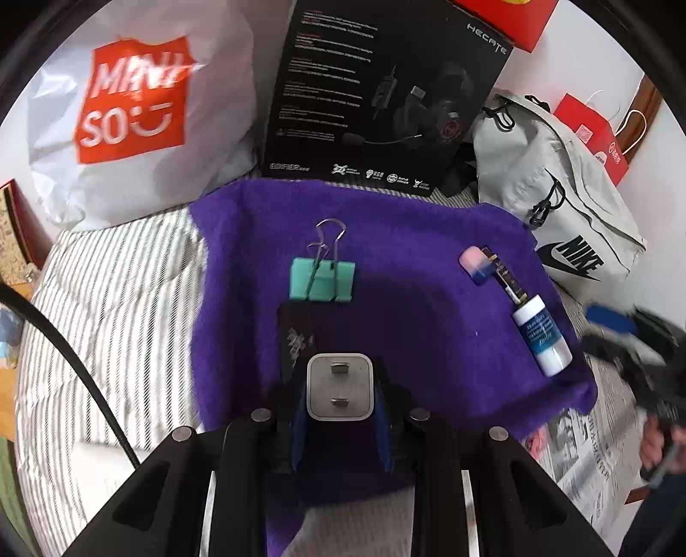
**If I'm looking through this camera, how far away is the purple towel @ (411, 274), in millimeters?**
215 mm.

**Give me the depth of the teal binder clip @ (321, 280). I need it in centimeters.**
17.2 cm.

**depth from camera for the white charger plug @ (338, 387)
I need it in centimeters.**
10.1 cm.

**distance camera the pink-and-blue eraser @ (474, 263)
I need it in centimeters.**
22.7 cm.

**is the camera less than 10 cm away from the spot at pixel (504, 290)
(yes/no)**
No.

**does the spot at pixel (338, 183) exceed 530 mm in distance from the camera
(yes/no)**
No.

